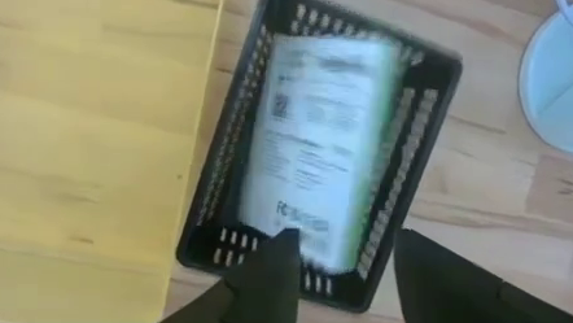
To grasp the yellow bin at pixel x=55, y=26, the jaws have to slide left.
Centering the tool tip on the black basket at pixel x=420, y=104 calls for a sideways translation of 2.1 in right.
Measured from the camera, the yellow bin is 9.7 in away.
From the look of it, the black basket is 9.8 in from the camera.
In this camera frame, the fingers aim at the yellow bin once they move up.
